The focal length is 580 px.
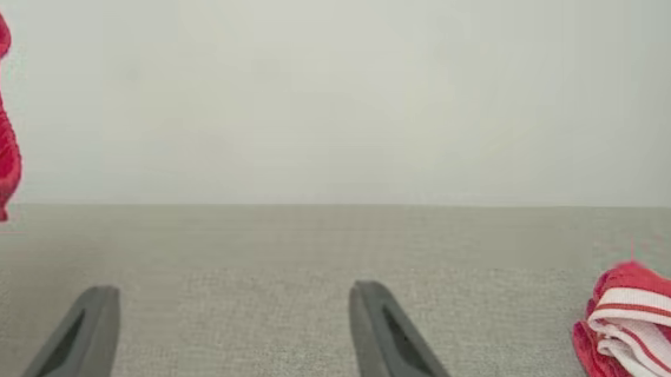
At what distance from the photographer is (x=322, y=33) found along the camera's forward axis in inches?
23.69

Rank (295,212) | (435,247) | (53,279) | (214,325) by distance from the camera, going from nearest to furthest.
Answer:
(214,325)
(53,279)
(435,247)
(295,212)

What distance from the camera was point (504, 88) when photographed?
2.018 feet

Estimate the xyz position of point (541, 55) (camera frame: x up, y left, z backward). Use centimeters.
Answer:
(12.2, -19.2, -60.4)

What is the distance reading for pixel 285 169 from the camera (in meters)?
0.65

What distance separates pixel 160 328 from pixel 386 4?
1.336ft

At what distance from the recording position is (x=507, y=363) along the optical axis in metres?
0.28

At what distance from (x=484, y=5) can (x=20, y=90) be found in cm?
48.7

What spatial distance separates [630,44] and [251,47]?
0.36 meters

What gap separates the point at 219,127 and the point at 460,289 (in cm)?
37.4

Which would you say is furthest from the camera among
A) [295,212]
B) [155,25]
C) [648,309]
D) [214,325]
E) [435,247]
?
[155,25]

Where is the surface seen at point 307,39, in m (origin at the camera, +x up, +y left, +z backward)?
(0.146, 0.030, -0.603)

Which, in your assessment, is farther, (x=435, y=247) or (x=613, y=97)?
(x=613, y=97)

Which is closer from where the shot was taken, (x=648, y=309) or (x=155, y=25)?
(x=648, y=309)

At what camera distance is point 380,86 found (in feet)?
2.02

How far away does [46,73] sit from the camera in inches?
24.40

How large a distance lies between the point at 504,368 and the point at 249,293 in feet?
0.47

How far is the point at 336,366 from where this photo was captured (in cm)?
27.3

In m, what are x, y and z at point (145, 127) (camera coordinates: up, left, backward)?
(0.069, 0.210, -0.637)

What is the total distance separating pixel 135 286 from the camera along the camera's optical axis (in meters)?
0.34

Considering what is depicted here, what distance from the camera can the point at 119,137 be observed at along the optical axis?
642mm

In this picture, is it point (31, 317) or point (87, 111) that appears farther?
point (87, 111)

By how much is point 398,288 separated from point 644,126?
40.2 centimetres
